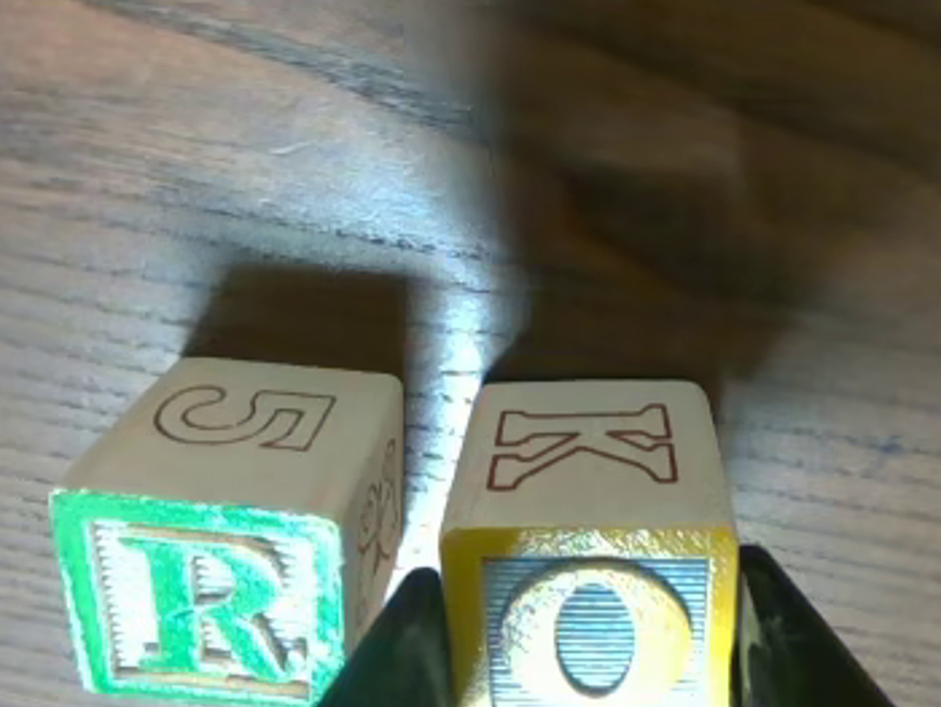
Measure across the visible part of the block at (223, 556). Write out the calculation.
Real size: about 3.9 cm
Edge pixels: (212, 699), (239, 361)
Size in the image = sqrt((239 - 212)^2 + (699 - 361)^2) = 339 px
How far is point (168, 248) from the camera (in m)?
0.108
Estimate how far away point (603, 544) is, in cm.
8.5
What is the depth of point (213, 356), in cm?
11.4
